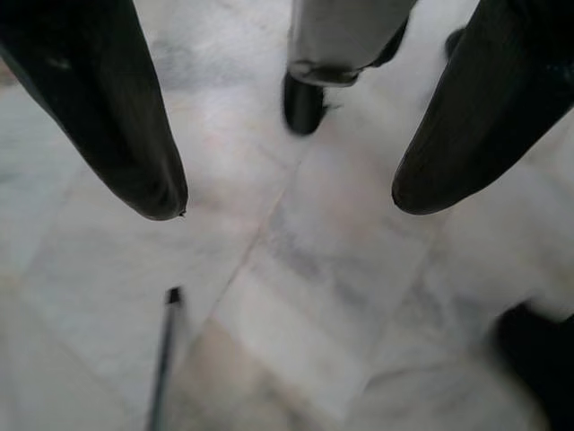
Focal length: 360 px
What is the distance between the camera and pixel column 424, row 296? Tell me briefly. The depth is 620 mm.
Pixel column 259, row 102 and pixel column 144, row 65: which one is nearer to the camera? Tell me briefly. Pixel column 144, row 65 sits closer.
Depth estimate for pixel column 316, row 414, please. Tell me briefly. The depth is 629 mm.
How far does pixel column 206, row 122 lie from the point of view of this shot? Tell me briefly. Its depth is about 610 mm.
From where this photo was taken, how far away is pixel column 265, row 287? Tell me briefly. It's about 621 mm away.
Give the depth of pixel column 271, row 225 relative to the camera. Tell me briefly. Around 617 mm.
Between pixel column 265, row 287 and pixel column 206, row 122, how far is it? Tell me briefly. I'd say 300 mm.
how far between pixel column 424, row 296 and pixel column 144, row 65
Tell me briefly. Just about 631 mm.
